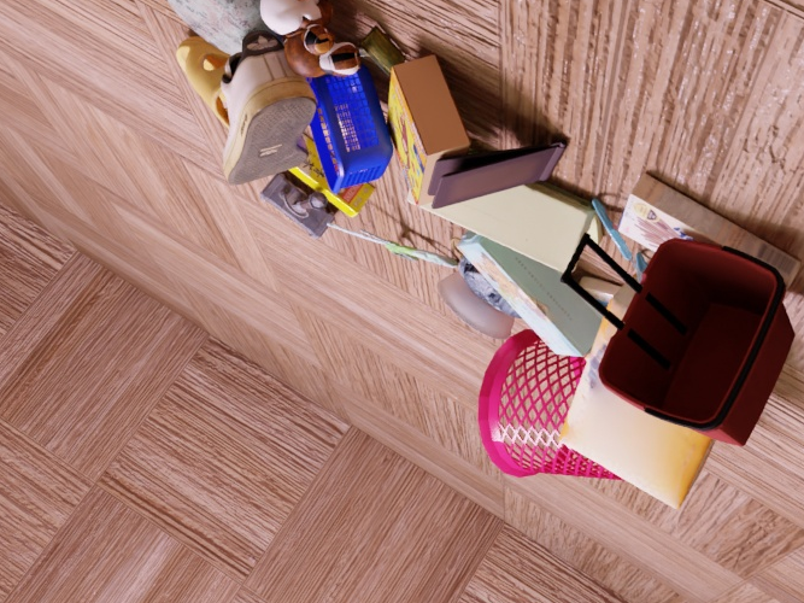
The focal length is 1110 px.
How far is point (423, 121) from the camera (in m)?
0.98
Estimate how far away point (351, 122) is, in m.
1.04
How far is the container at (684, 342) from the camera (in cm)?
87.7
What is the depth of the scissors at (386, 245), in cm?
139.0
